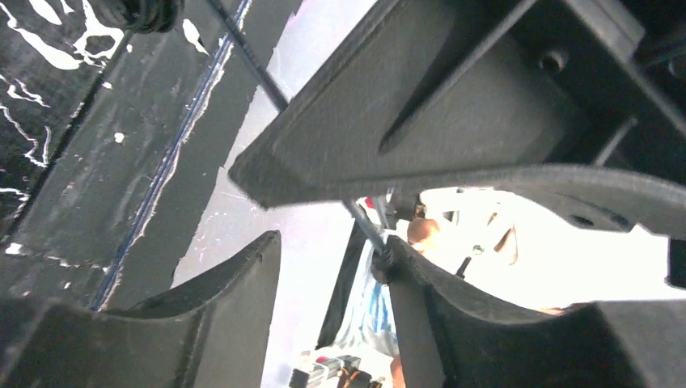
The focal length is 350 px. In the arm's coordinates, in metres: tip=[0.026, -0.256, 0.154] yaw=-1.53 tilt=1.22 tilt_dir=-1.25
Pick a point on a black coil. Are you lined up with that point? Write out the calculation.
Black coil: pixel (144, 23)
Where the gripper would land if lowered straight down: (83, 174)
Gap right in the image ≈ 0.067 m
Gap up in the image ≈ 0.066 m
Image right, in the arm's axes = (cos(yaw), sin(yaw)) = (cos(-1.53), sin(-1.53)) = (0.041, -0.999)
Image up, in the arm's axes = (-sin(yaw), cos(yaw)) = (0.999, 0.041)
Move = gap right × image right + gap up × image up = 0.067 × (0.041, -0.999) + 0.066 × (0.999, 0.041) = (0.069, -0.064) m
Target = tip + move = (0.026, -0.256) + (0.069, -0.064) = (0.095, -0.320) m
Distance to move = √(0.069² + (-0.064)²) = 0.094 m
Lined up (within 0.02 m)? 0.094 ≥ 0.02, so no
